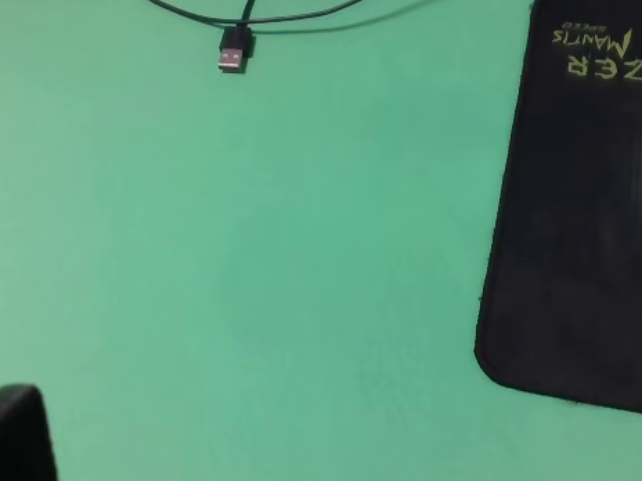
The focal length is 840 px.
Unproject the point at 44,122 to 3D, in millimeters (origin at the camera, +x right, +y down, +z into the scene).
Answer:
(-147, -63, 459)

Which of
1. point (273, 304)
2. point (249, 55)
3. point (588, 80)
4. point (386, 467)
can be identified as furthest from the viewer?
point (249, 55)

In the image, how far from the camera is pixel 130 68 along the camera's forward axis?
1.555 feet

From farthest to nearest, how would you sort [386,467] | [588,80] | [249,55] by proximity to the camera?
[249,55] > [588,80] > [386,467]

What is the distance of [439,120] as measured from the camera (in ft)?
1.433

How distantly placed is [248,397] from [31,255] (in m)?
0.134

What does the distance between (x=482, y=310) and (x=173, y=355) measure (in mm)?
140

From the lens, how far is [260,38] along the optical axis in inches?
18.78

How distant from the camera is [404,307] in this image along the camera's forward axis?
1.254 feet

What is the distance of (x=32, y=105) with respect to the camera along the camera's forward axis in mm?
466

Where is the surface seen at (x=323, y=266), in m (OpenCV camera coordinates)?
(0.001, 0.012, 0.398)

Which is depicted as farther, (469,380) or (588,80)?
(588,80)

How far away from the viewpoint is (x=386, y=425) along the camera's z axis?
355 mm

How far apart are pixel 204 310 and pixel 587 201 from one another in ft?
0.621

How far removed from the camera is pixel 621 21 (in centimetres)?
45.9

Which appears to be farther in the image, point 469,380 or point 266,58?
point 266,58

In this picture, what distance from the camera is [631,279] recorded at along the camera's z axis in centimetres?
37.5

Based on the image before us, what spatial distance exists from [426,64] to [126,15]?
178 millimetres

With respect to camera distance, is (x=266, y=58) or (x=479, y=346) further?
(x=266, y=58)

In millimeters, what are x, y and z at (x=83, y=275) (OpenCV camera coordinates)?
(-113, 17, 408)

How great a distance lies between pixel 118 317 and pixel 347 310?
0.106 meters

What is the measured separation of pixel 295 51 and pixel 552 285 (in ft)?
0.645

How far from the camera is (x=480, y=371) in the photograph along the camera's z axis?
364mm
